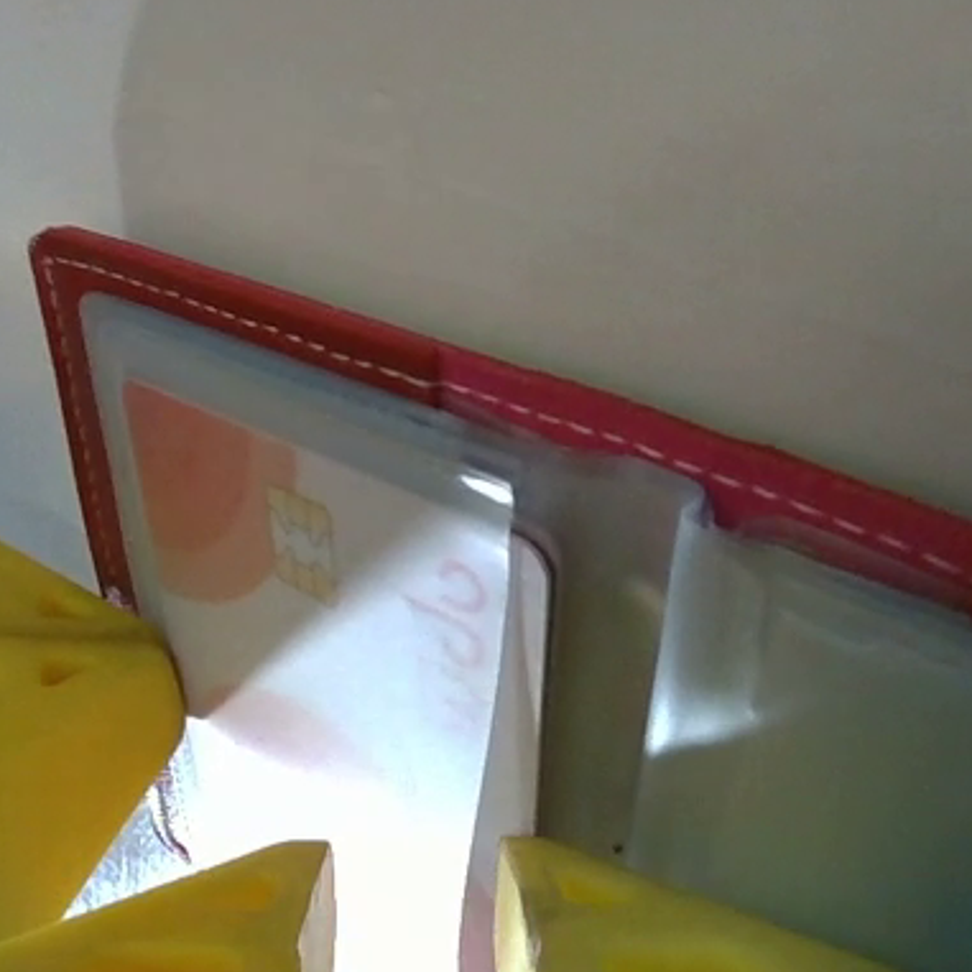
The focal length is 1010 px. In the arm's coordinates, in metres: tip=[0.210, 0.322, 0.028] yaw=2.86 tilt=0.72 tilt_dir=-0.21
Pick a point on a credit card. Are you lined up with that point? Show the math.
Credit card: pixel (332, 659)
Where the gripper would land if it went straight down: (471, 840)
Offset right in the image ≈ -0.017 m
Offset up in the image ≈ 0.014 m
Image right, in the arm's axes = (cos(yaw), sin(yaw)) = (cos(2.86), sin(2.86)) = (-0.961, 0.278)
Image up, in the arm's axes = (-sin(yaw), cos(yaw)) = (-0.278, -0.961)
Move = offset right × image right + offset up × image up = -0.017 × (-0.961, 0.278) + 0.014 × (-0.278, -0.961) = (0.012, -0.018) m
New position = tip + move = (0.210, 0.322) + (0.012, -0.018) = (0.222, 0.304) m
Length of the move = √(0.012² + (-0.018)²) = 0.022 m
Lined up (within 0.02 m)? 0.022 ≥ 0.02, so no
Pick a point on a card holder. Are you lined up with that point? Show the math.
Card holder: pixel (613, 440)
Where the gripper would land if it went straight down: (471, 840)
Offset right in the image ≈ 0.008 m
Offset up in the image ≈ 0.044 m
Image right, in the arm's axes = (cos(yaw), sin(yaw)) = (cos(2.86), sin(2.86)) = (-0.961, 0.278)
Image up, in the arm's axes = (-sin(yaw), cos(yaw)) = (-0.278, -0.961)
Move = offset right × image right + offset up × image up = 0.008 × (-0.961, 0.278) + 0.044 × (-0.278, -0.961) = (-0.020, -0.040) m
New position = tip + move = (0.210, 0.322) + (-0.020, -0.040) = (0.190, 0.282) m
Length of the move = √((-0.020)² + (-0.040)²) = 0.045 m
Lined up (within 0.02 m)? 0.045 ≥ 0.02, so no
